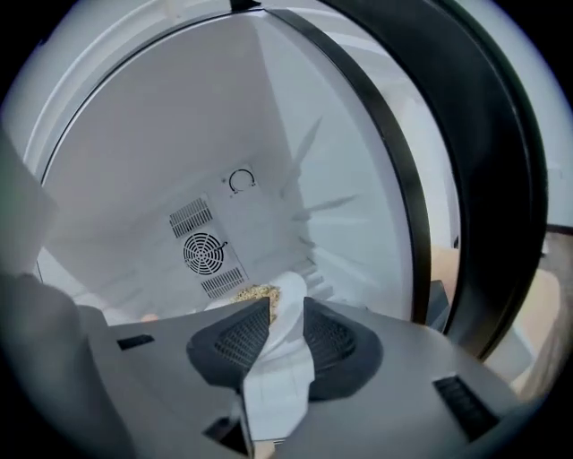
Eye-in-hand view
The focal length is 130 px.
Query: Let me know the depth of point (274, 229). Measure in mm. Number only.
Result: 246
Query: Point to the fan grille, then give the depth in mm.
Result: (203, 254), 227 mm
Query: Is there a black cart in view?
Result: No.
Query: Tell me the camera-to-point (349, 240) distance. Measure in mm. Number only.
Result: 84
